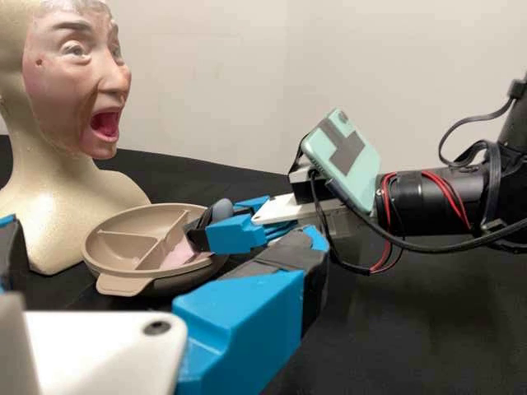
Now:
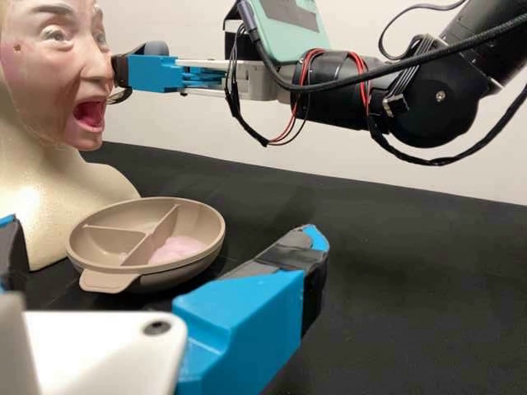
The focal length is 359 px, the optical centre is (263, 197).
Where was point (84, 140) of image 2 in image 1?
[100, 149]
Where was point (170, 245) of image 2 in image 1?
[180, 250]
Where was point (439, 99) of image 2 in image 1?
moved
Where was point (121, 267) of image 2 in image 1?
[135, 272]
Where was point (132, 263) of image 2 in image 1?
[145, 268]
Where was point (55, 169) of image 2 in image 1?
[71, 177]
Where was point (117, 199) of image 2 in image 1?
[129, 205]
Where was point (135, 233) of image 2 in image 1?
[147, 238]
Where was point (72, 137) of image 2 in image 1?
[89, 146]
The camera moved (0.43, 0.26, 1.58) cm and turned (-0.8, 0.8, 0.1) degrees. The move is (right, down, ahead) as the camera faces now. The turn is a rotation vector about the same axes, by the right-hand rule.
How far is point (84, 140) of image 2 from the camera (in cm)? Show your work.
Match in image 1: (100, 149)
Lens distortion: small
With the camera's turn undone = (100, 149) rotated by (0.8, -0.8, -0.1) degrees = (93, 144)
Shift in x = 93 − 84 = 9 px, too small to triangulate
Depth ≈ 47.4 cm
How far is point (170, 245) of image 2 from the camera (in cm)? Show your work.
Match in image 1: (180, 250)
Lens distortion: small
With the camera's turn undone = (180, 250) rotated by (0.8, -0.8, -0.1) degrees = (175, 245)
Shift in x = 175 − 170 = 5 px, too small to triangulate
Depth ≈ 53.5 cm
